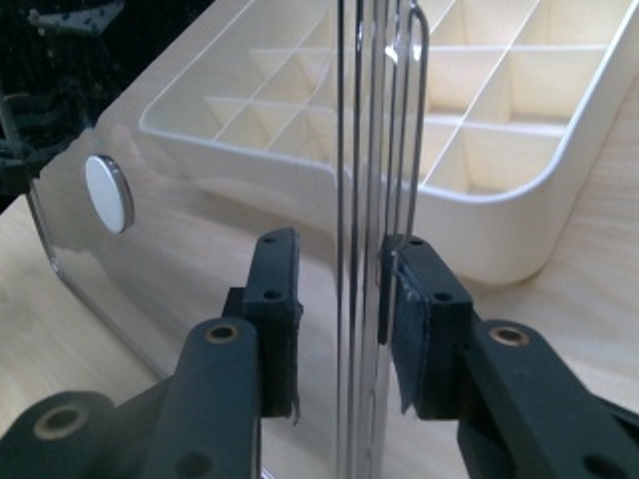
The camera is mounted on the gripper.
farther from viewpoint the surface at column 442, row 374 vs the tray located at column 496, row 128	The tray located at column 496, row 128
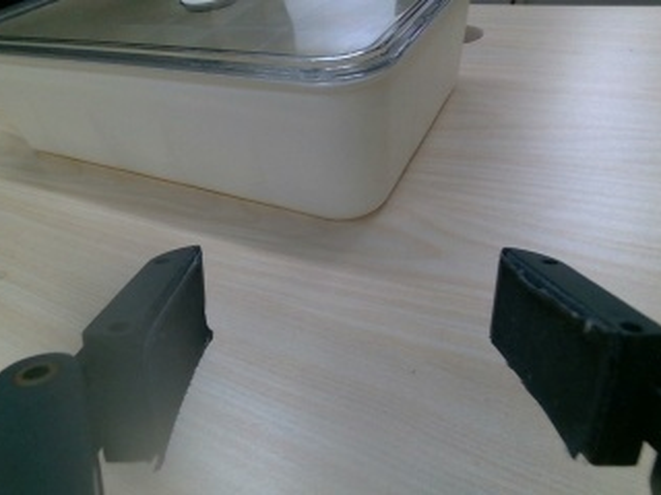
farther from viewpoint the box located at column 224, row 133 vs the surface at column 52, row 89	The surface at column 52, row 89
